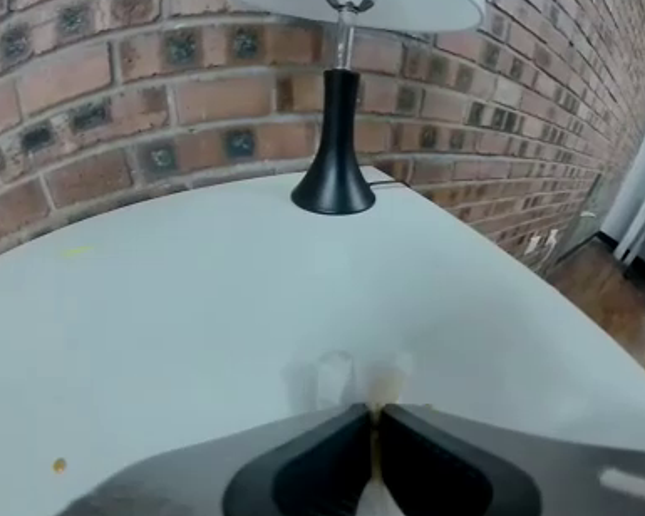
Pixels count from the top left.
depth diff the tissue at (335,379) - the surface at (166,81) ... -11.2 cm
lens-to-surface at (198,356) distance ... 13.4 cm
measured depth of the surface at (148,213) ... 27.4 cm
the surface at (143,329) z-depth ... 14.8 cm
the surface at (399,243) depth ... 22.2 cm
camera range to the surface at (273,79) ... 28.4 cm
